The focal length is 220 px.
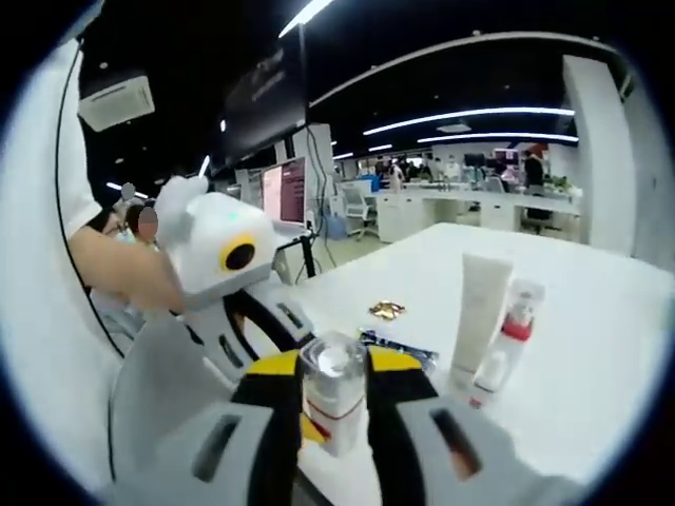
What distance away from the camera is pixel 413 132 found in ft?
15.595

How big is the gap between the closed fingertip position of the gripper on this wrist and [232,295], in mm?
98

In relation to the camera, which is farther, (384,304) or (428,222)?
(428,222)

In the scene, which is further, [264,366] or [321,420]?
[321,420]

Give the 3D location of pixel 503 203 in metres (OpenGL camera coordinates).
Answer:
(1.703, 0.488, -1.727)

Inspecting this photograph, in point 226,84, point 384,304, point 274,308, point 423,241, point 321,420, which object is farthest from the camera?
point 226,84

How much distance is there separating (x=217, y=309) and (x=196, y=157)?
205.04 inches

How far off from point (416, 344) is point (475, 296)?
176 millimetres

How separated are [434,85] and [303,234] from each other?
3899 millimetres

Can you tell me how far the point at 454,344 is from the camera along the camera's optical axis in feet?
1.036

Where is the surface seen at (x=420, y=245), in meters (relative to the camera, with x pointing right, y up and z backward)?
(0.337, 0.028, -0.834)

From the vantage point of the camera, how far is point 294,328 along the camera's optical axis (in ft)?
0.527

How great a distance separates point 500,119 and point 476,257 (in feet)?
19.266

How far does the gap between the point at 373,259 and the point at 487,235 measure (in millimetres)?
575

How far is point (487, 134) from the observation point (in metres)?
3.846

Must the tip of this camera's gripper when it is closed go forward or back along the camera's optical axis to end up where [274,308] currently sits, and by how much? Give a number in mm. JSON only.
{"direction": "forward", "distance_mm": 38}

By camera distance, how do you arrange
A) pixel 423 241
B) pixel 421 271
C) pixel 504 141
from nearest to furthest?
pixel 421 271
pixel 423 241
pixel 504 141

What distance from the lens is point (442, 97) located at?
310.8cm

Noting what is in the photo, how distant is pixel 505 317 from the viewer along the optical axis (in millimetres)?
177

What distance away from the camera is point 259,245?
0.448ft

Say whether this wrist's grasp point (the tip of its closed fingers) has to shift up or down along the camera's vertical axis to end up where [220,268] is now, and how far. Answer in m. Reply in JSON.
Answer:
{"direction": "up", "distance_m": 0.045}

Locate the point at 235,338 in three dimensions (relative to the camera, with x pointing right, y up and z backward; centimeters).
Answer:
(-6.9, -6.0, -13.3)

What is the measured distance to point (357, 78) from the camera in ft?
8.547

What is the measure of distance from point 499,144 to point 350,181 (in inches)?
153.09

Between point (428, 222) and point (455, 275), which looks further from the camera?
point (428, 222)

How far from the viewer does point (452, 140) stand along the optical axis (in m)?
4.483

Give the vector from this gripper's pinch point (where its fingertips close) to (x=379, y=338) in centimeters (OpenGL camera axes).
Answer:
(6.7, -10.1, -24.3)
